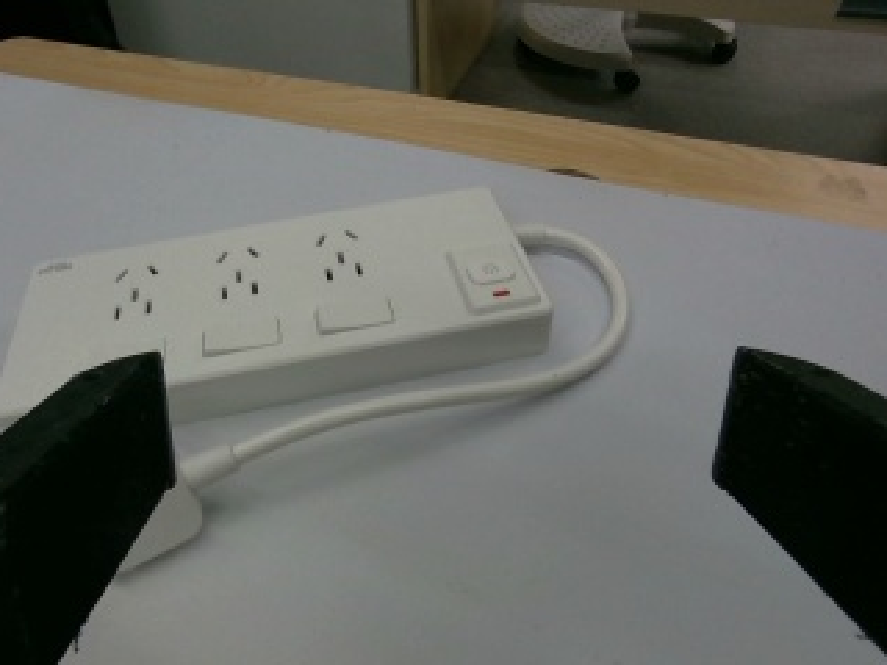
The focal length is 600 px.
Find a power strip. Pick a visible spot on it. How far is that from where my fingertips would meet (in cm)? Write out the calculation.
Where the fingertips would meet: pixel (437, 367), depth ~ 11.2 cm
Power strip: pixel (328, 303), depth ~ 23.9 cm
Ahead = object depth - fingertip depth = 23.9 - 11.2 = 12.7 cm
Right of the fingertips ~ -3.3 cm
Down from the fingertips ~ -1.8 cm
Total distance = sqrt(ahead**2 + right**2 + down**2) = sqrt(12.7**2 + (-3.3)**2 + (-1.8)**2) = 13.2 cm
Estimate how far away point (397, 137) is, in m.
0.41
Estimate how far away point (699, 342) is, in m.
0.25
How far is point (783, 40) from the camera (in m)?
1.73
